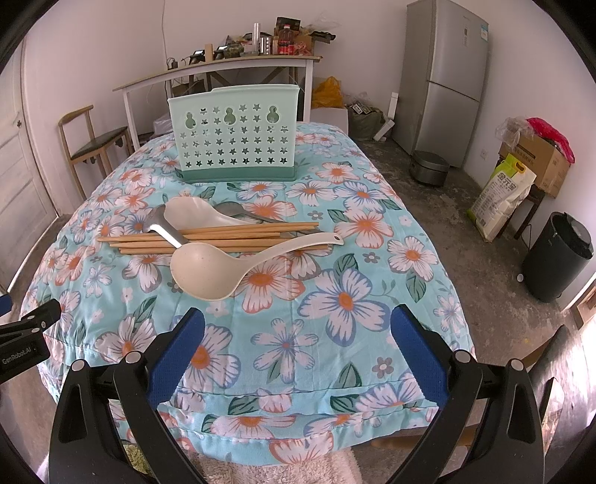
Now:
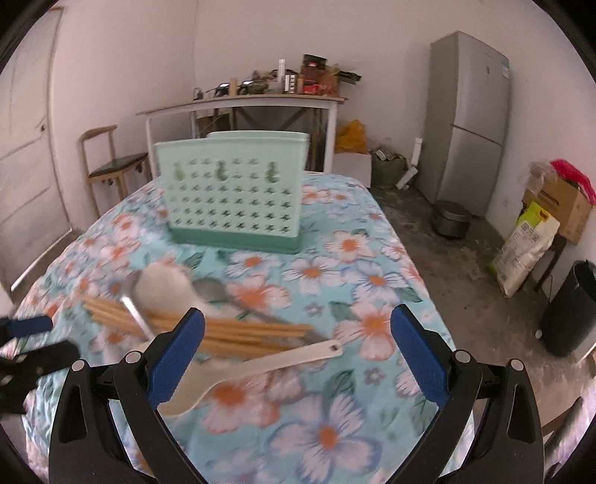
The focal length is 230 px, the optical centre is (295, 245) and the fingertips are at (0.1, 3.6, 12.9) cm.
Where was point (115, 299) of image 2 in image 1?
[141, 232]
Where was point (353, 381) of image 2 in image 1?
[356, 260]
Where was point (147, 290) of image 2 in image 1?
[174, 216]
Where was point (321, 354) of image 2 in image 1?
[327, 240]
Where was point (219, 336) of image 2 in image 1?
[246, 235]
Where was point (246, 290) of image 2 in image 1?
[259, 206]
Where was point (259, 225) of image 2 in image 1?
[261, 158]
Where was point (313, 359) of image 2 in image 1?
[322, 243]
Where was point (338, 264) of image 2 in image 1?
[330, 184]
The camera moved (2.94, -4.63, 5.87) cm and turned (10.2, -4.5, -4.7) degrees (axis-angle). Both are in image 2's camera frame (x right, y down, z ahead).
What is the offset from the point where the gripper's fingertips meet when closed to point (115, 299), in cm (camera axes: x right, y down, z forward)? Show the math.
Match in image 1: (141, 232)
Lens distortion: too large to triangulate
Depth ≈ 19.3 cm
Right of the camera ≈ -20.0 cm
Down from the camera ≈ 6.0 cm
From the fingertips = (right, down, depth) - fingertips = (-20.0, 6.0, 19.3) - (0.1, 3.6, 12.9) = (-20.1, 2.4, 6.4) cm
Between the fingers? no
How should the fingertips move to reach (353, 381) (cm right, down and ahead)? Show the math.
Match in image 1: (356, 260)
Lens distortion: too large to triangulate
Depth ≈ 15.2 cm
Right of the camera ≈ 4.5 cm
Down from the camera ≈ 10.5 cm
From the fingertips = (right, down, depth) - fingertips = (4.5, 10.5, 15.2) - (0.1, 3.6, 12.9) = (4.4, 6.9, 2.3) cm
Between the fingers? no
